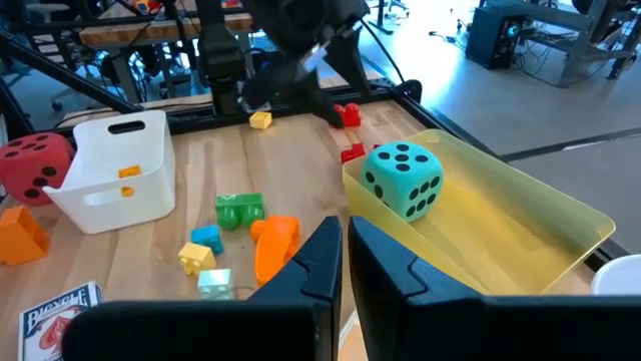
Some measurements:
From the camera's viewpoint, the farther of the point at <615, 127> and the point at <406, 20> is the point at <406, 20>.
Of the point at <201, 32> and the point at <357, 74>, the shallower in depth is the point at <357, 74>.
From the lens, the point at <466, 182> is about 48.6 centimeters away.
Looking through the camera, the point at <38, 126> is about 59.4 centimeters away.
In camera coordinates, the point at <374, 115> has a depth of 68.8 centimeters.
